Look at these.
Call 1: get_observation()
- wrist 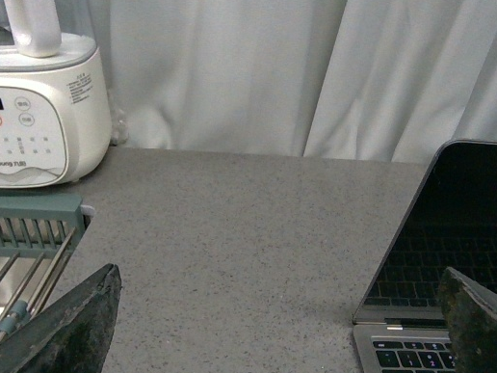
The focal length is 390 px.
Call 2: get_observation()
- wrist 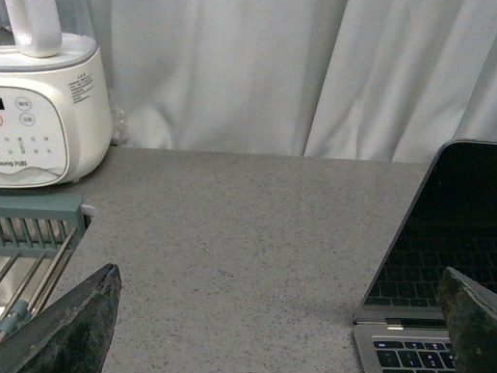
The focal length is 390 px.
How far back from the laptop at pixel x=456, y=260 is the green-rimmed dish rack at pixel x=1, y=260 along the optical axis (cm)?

by 23 centimeters

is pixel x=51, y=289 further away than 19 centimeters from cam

Yes

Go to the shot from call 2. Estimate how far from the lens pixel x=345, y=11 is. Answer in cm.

Close to 55 centimeters.

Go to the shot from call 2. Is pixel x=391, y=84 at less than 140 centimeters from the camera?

Yes

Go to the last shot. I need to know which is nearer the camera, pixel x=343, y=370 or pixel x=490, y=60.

Pixel x=343, y=370 sits closer.

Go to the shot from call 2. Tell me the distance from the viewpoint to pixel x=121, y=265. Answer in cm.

41 centimeters or so.

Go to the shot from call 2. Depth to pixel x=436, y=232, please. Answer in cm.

26 centimeters.

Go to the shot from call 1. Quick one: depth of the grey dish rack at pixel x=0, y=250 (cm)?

Around 52 centimeters.

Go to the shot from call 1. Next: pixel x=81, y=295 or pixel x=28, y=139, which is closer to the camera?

Pixel x=81, y=295, it seems.

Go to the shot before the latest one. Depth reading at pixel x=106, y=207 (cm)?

Its depth is about 50 centimeters.

